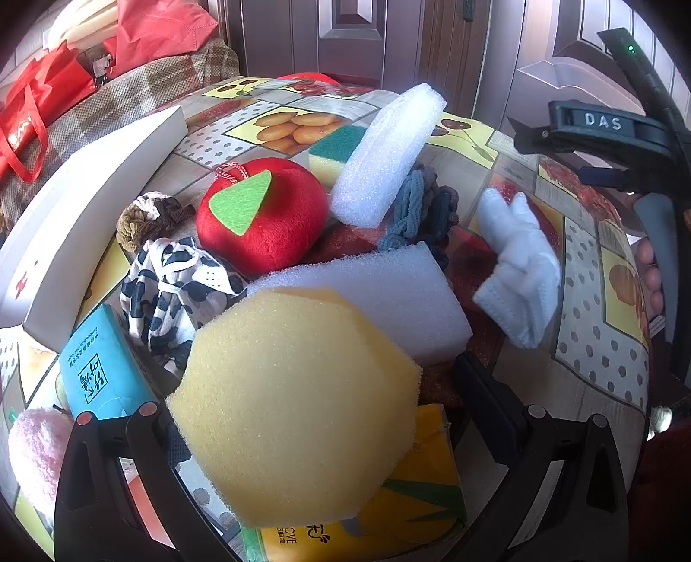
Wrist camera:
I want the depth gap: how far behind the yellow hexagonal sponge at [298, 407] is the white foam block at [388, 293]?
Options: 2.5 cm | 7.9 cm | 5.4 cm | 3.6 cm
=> 5.4 cm
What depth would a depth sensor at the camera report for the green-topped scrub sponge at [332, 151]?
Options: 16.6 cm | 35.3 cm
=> 16.6 cm
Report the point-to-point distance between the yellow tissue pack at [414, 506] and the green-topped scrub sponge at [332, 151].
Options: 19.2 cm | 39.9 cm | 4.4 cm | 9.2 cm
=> 19.2 cm
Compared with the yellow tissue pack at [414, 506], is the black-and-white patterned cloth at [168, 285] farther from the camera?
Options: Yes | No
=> Yes
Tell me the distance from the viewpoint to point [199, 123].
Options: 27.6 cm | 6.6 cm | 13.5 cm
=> 27.6 cm
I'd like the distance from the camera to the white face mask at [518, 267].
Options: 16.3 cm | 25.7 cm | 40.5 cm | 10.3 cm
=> 10.3 cm
